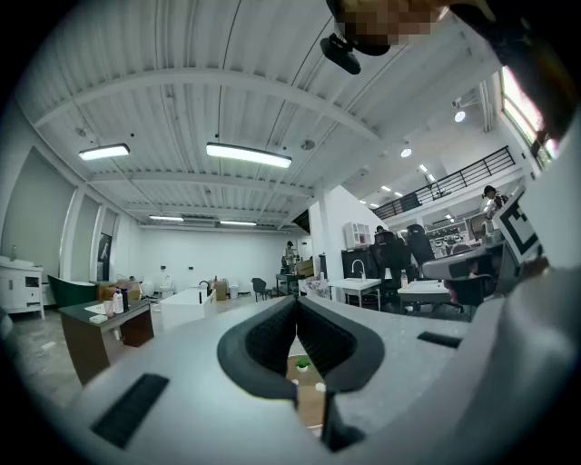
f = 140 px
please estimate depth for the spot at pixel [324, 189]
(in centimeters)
about 275.8 centimeters

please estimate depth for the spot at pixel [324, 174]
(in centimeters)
about 266.6 centimeters

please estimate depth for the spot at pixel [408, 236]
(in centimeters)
about 150.7 centimeters

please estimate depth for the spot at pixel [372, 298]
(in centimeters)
about 191.7 centimeters

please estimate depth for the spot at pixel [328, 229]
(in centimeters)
about 256.9 centimeters

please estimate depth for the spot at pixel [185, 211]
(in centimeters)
about 328.2 centimeters

